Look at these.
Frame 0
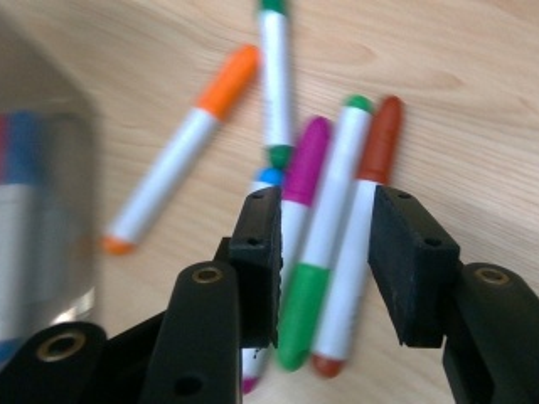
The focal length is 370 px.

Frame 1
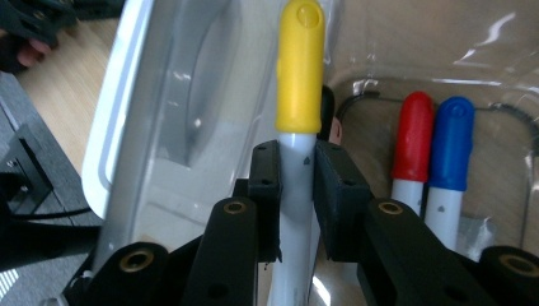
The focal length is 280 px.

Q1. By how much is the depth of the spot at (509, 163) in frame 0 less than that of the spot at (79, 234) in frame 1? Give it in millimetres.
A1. 274 mm

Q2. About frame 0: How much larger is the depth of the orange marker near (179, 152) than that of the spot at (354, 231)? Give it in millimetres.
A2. roughly 31 mm

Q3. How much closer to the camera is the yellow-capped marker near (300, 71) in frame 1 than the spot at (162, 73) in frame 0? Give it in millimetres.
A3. 131 mm

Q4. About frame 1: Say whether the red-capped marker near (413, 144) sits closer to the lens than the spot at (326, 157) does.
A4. no

